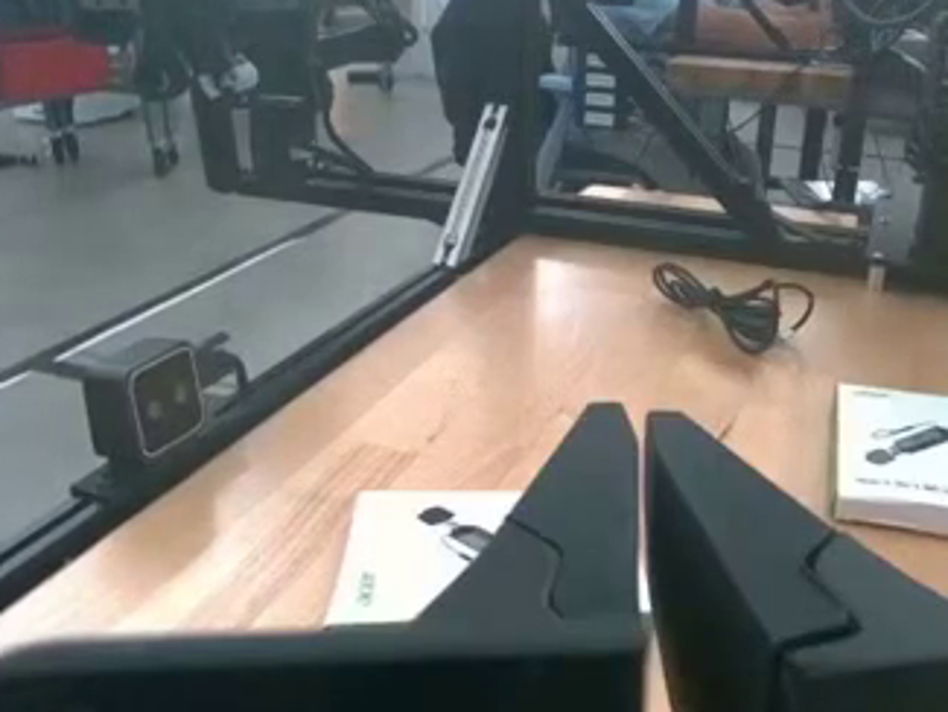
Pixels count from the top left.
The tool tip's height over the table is 0.183 meters.
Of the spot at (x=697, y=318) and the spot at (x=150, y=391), the spot at (x=697, y=318) is lower.
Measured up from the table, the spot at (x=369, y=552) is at 0.015 meters.
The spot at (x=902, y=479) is 0.015 meters above the table.
